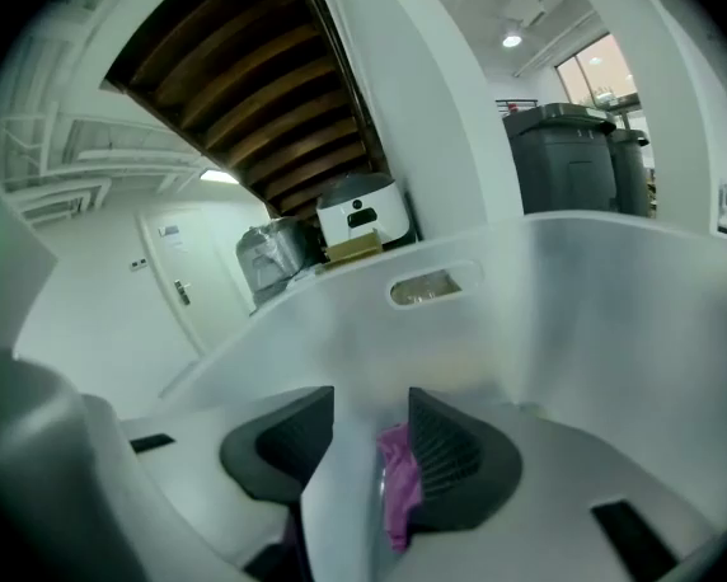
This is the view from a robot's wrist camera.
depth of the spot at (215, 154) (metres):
1.22
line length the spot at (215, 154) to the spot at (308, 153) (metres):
0.82
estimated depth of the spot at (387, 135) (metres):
1.25
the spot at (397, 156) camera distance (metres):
1.17
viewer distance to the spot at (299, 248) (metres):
1.34
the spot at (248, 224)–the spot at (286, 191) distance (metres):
2.04
